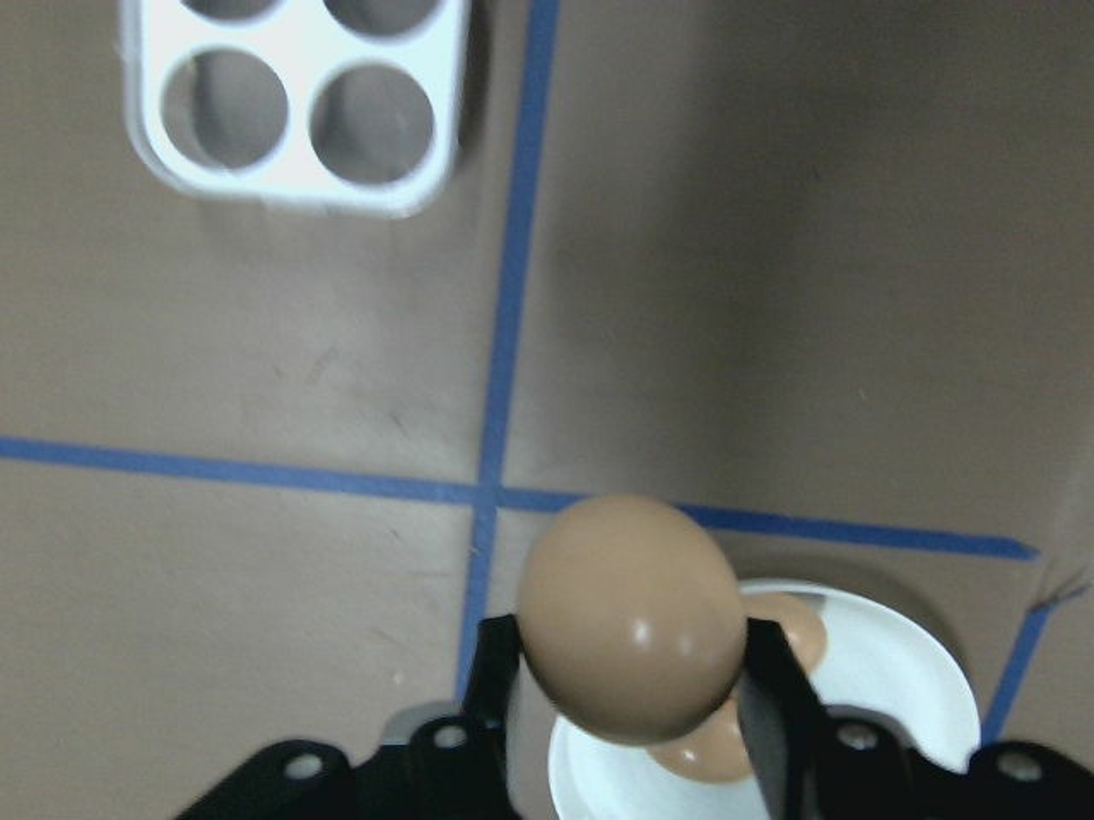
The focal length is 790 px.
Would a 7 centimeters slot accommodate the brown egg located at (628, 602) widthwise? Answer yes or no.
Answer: Yes
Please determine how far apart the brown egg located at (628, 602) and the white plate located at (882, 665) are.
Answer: 26.3 centimeters
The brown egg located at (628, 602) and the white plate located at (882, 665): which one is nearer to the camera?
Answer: The brown egg
